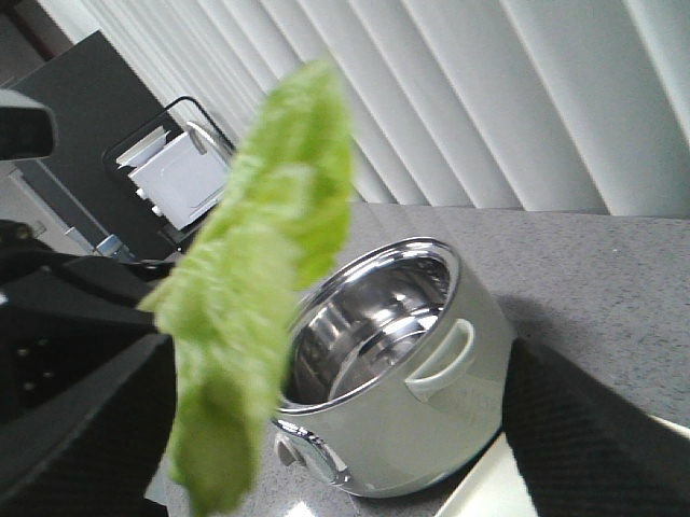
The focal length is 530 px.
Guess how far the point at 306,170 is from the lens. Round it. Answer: 11 cm.
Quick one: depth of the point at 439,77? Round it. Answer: 75 cm.
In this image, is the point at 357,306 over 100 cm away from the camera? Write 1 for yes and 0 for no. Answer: 0
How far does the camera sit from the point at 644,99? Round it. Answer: 55 cm.
